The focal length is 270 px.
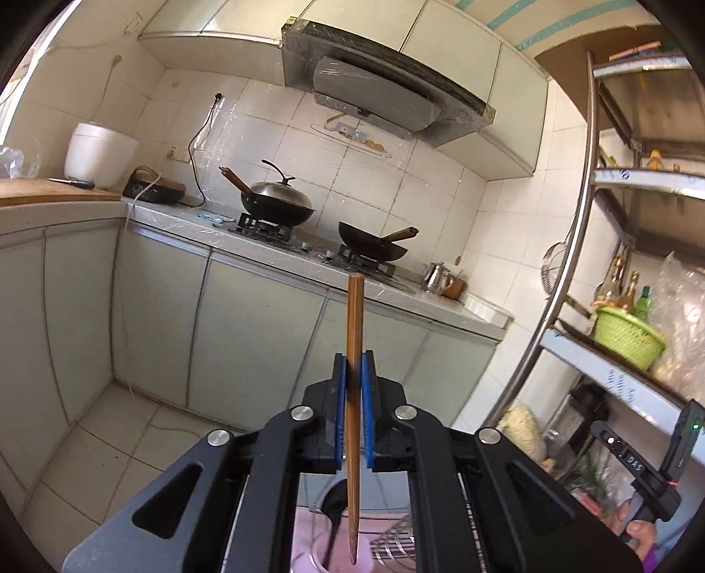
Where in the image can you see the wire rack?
(394, 547)

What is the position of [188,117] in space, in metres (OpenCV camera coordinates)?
(-0.872, -0.926, 1.028)

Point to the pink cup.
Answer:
[317,558]

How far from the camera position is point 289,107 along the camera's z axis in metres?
1.136

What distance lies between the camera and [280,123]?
1153mm

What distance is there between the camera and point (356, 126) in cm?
122.7

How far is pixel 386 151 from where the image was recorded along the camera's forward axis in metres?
1.291

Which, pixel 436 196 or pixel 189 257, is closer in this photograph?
pixel 189 257

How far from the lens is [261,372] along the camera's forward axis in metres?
0.879

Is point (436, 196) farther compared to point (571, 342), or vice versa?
point (436, 196)

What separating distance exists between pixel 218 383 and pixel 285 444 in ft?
3.181

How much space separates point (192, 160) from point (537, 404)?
1.878m

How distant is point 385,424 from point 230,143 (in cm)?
145.6

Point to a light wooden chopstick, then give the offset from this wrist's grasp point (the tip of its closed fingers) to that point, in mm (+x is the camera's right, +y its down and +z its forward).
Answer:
(354, 397), offset (1, 13, -15)

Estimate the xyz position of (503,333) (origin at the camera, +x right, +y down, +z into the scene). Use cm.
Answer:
(64.4, 17.8, 102.5)

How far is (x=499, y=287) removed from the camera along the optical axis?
1155 millimetres

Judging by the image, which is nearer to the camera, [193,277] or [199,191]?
[193,277]

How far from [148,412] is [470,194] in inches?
77.60

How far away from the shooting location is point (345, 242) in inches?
43.36

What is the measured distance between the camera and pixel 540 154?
3.320 ft
